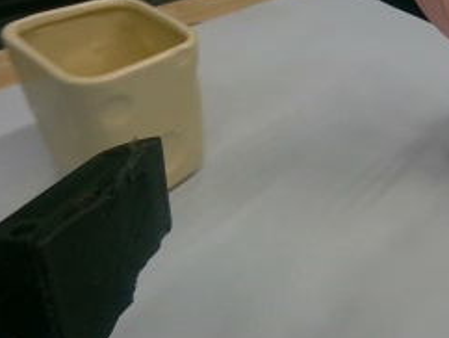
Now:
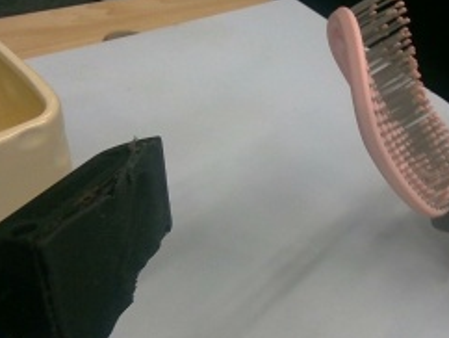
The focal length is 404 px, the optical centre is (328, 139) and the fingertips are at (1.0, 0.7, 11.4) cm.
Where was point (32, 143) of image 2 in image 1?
[184, 62]
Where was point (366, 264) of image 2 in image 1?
[443, 174]
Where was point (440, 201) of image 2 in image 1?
out of view
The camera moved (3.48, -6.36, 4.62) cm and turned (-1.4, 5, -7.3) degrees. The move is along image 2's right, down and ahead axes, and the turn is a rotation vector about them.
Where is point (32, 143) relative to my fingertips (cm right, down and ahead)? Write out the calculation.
Same point in image 1: (184, 62)
Lens distortion: small
Corrected for the turn = (184, 62) rotated by (1.4, -5, 7.3) degrees = (154, 28)
Shift in x = 154 - 32 = 122 px
Pixels from centre = 154 - 328 = -174 px
Depth = (focal length * move right - pixels from centre * move ahead) / shift = (404 * 3.48 - (-174) * 4.62) / 122 = (1405.92 - (-803.88)) / 122 = 2209.8 / 122 = 18.1 cm
Right of the camera = (x - centre x) * depth / focal length = (32 - 328) * 18.1 / 404 = -13.3 cm
Down from the camera = (y - centre y) * depth / focal length = (143 - 139) * 18.1 / 404 = 0.2 cm
Offset = (right, down, depth) - fingertips = (-13.3, 0.2, 18.1) - (1.0, 0.7, 11.4) = (-14.3, -0.5, 6.7) cm
Is that point where the fingertips would close? no
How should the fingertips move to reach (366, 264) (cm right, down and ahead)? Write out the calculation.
Same point in image 1: (443, 174)
Lens distortion: small
Corrected for the turn = (443, 174) rotated by (1.4, -5, 7.3) degrees = (401, 175)
Shift in y = 175 - 264 = -89 px
Pixels from centre = 175 - 139 = 36 px
Depth = (focal length * move down - pixels from centre * move ahead) / shift = (404 * (-6.36) - 36 * 4.62) / (-89) = (-2569.44 - 166.32) / (-89) = -2735.76 / (-89) = 30.7 cm
Right of the camera = (x - centre x) * depth / focal length = (366 - 328) * 30.7 / 404 = 2.9 cm
Down from the camera = (y - centre y) * depth / focal length = (264 - 139) * 30.7 / 404 = 9.5 cm
Offset = (right, down, depth) - fingertips = (2.9, 9.5, 30.7) - (1.0, 0.7, 11.4) = (1.9, 8.8, 19.3) cm
Is that point where the fingertips would close? no
